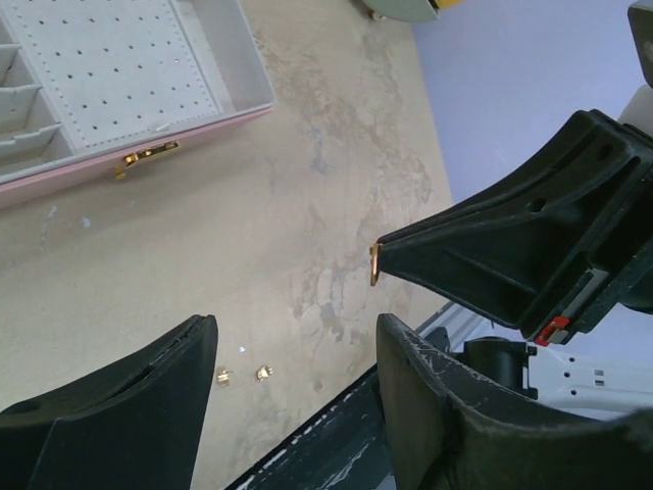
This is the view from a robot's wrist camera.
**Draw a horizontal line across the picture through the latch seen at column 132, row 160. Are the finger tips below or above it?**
The finger tips appear below the latch seen at column 132, row 160 in the picture.

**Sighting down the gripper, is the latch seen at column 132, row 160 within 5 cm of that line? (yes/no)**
No.

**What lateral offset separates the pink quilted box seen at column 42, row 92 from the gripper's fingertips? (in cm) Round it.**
13 cm left, roughly.

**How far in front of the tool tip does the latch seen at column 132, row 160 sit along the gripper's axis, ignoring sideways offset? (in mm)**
126 mm in the pointing direction.

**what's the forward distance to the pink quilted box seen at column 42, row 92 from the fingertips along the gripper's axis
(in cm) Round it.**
Approximately 12 cm.

